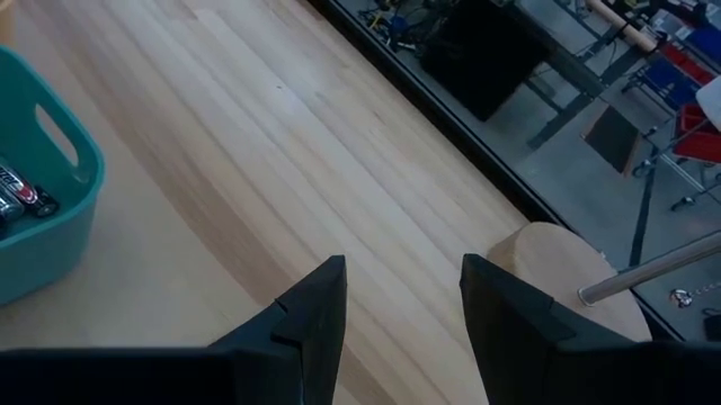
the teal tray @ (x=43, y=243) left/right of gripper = left
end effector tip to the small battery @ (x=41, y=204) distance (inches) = 6.9
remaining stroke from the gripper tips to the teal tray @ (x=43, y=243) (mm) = 20
